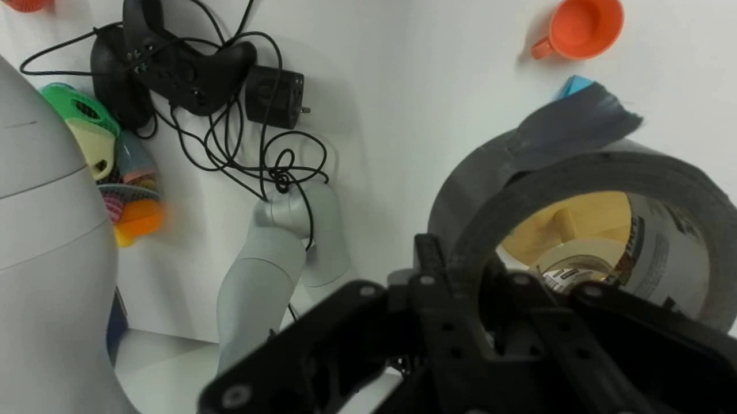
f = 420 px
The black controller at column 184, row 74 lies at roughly 46.9 cm from the camera.
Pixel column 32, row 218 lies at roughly 20.2 cm from the camera.
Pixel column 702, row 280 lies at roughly 14.3 cm from the camera.
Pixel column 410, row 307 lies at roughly 12.1 cm from the camera.
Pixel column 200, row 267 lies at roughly 67.8 cm from the camera.
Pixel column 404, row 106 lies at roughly 47.8 cm from the camera.
